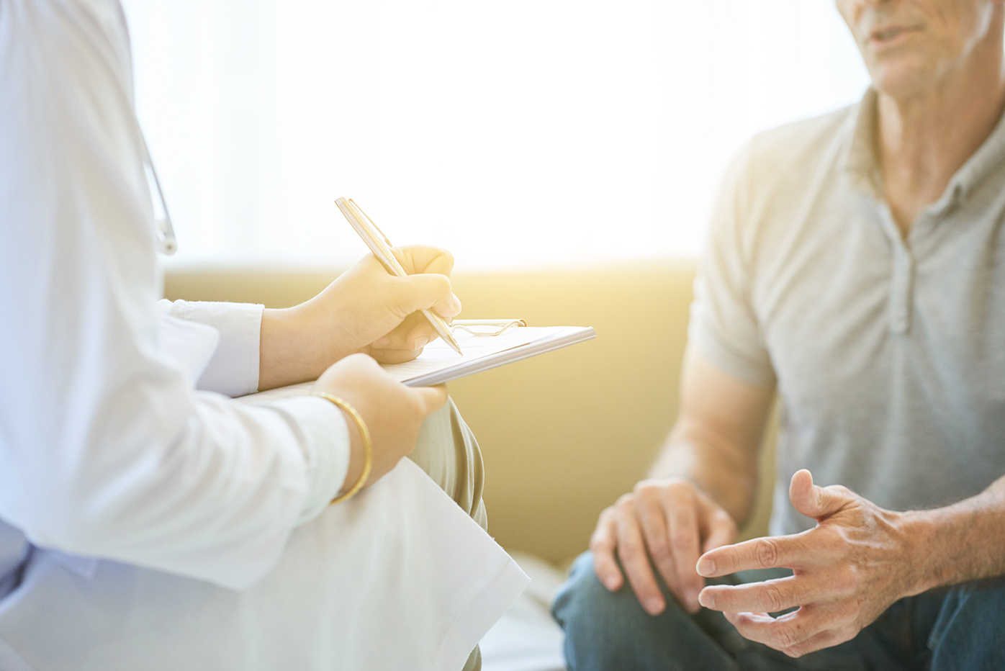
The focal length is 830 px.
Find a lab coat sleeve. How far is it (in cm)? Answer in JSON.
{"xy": [231, 345], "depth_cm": 60.2}
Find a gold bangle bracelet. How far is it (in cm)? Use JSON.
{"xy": [365, 446], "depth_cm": 48.3}
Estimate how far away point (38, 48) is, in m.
0.404
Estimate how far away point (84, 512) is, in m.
0.397
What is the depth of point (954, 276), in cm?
85.1
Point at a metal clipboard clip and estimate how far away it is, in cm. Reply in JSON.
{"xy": [487, 327], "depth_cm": 64.5}
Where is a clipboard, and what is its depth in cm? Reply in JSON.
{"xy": [474, 358], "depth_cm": 54.3}
